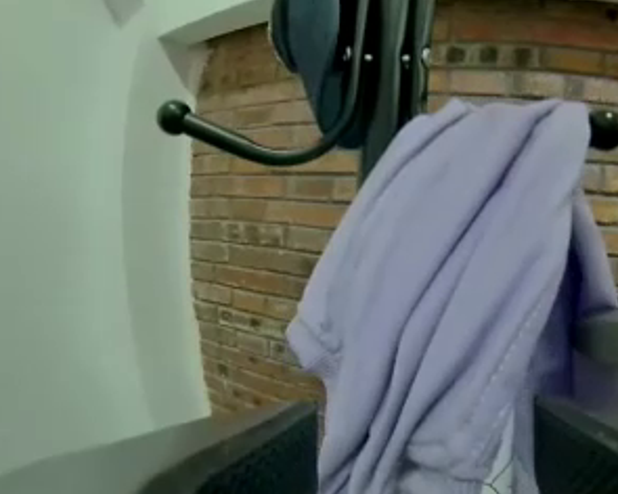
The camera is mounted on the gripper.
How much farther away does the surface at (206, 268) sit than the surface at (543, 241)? About 0.848 metres.
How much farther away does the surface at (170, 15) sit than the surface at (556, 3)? About 0.351 metres.
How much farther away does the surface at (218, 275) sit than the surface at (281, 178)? About 0.145 metres.
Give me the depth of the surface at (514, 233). The camera is 0.097 metres from the surface at (514, 233).
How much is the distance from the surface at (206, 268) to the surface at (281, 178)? Looks like 0.357 metres.
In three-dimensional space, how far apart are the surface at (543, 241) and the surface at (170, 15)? 0.995 metres or so.
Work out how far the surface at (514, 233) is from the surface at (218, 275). They're about 0.880 metres apart.
